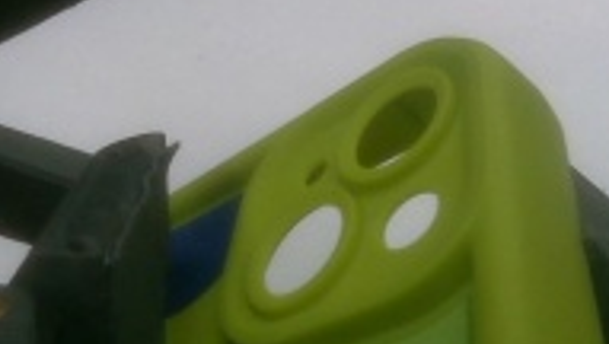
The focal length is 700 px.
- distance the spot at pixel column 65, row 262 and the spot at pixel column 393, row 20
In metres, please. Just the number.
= 0.297
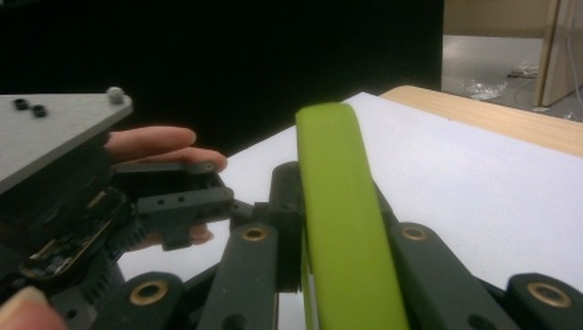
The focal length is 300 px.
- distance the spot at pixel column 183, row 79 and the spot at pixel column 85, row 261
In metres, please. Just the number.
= 0.731
